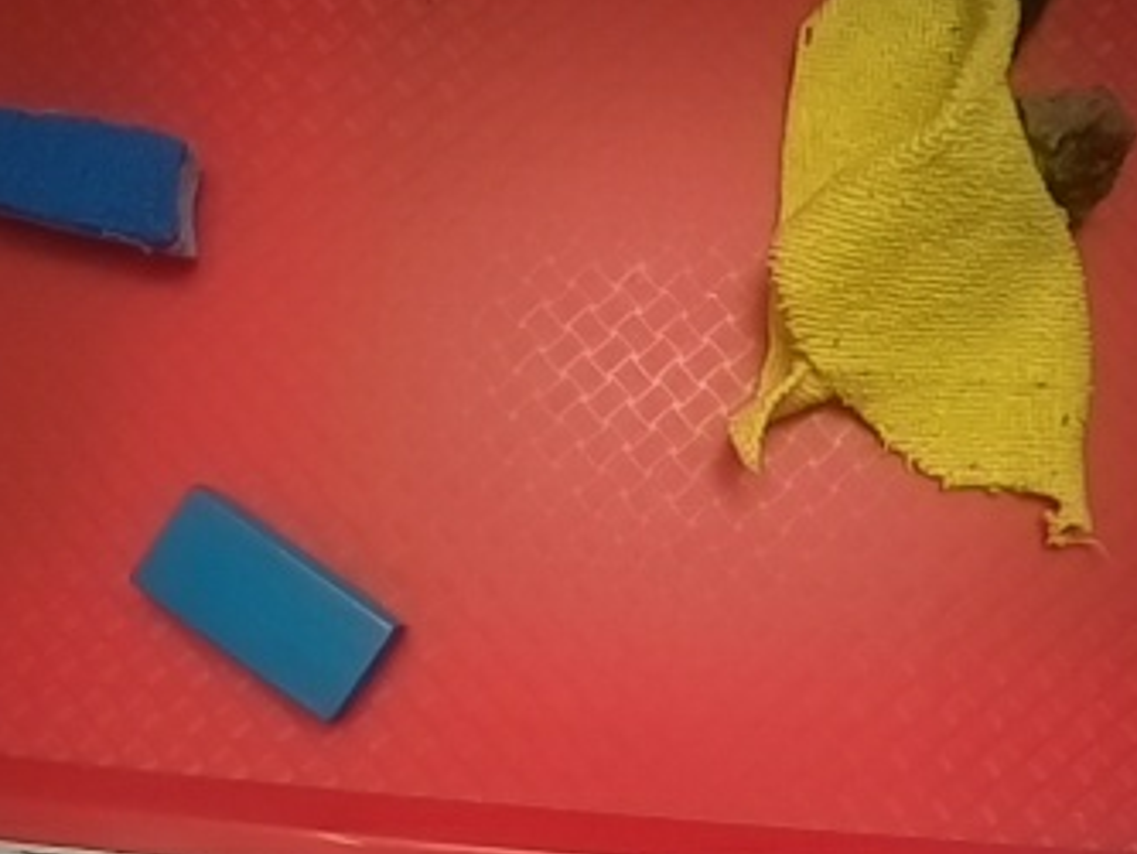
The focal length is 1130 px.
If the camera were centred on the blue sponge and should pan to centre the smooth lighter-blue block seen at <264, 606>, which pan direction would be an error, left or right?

left

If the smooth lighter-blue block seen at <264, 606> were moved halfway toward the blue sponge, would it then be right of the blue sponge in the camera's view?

yes

